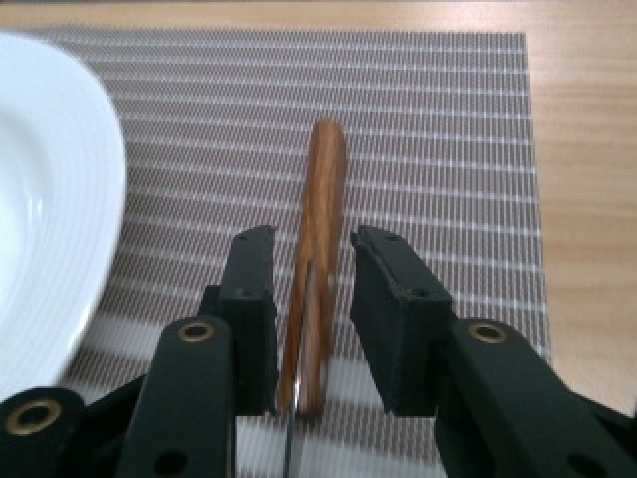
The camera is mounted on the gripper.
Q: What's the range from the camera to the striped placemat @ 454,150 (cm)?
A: Roughly 16.2 centimeters.
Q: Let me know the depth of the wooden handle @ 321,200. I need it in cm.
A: The depth is 13.1 centimeters.
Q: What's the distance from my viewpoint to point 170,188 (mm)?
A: It's roughly 161 millimeters from the lens.
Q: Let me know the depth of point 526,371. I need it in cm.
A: The depth is 6.5 centimeters.
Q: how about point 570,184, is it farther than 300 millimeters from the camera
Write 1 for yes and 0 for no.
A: 0
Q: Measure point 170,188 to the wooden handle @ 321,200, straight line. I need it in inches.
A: roughly 2.6 inches
